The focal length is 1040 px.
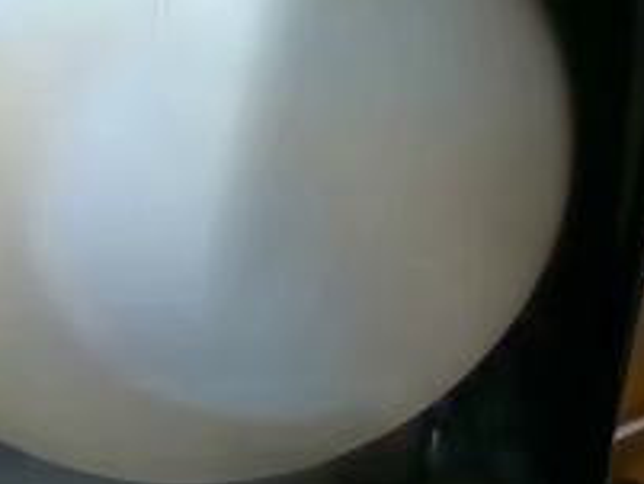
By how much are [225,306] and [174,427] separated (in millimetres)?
13

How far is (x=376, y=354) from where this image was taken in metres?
0.086

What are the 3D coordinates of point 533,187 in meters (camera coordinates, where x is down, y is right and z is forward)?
(-0.004, 0.015, 0.079)

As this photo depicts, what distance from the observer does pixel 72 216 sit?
0.077m

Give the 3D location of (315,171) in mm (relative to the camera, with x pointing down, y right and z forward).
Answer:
(-5, -1, 77)

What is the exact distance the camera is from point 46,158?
7.5 cm

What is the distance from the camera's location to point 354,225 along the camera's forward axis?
80 millimetres

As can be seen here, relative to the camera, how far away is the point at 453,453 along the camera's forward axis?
3.68 inches

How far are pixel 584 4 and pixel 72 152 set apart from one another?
0.038 m

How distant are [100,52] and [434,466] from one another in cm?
4.7

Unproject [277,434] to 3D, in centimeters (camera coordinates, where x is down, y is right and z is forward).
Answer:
(1.6, -0.4, 9.0)

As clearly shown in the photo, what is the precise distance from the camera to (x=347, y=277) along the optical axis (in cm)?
8.2

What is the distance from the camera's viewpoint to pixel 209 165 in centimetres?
7.6

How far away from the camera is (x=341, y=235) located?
0.262 ft

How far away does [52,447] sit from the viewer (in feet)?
0.289

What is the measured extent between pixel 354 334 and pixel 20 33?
0.035 m
